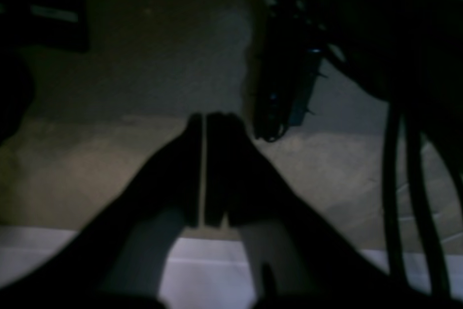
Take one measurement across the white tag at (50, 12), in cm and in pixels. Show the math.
True size ≈ 9.1 cm
Edges: (30, 9), (78, 18)
Size in pixels = √((78 - 30)² + (18 - 9)²) = 49 px
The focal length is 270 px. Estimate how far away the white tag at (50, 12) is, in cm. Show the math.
Distance from the camera = focal length × true size / size in pixels = 270 × 9.1 / 49 = 50.1 cm
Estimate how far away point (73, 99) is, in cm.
70.0
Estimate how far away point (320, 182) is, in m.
0.828
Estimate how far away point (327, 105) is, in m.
0.678
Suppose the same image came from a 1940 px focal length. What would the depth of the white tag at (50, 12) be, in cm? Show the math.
Distance from the camera = focal length × true size / size in pixels = 1940 × 9.1 / 49 = 360.3 cm
